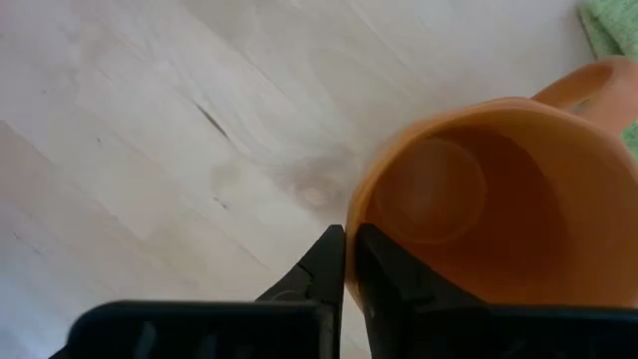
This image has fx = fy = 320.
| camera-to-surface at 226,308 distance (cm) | 3 |
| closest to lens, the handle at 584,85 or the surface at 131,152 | handle at 584,85 |
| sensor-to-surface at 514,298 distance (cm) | 12 |
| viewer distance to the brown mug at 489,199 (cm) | 16 |
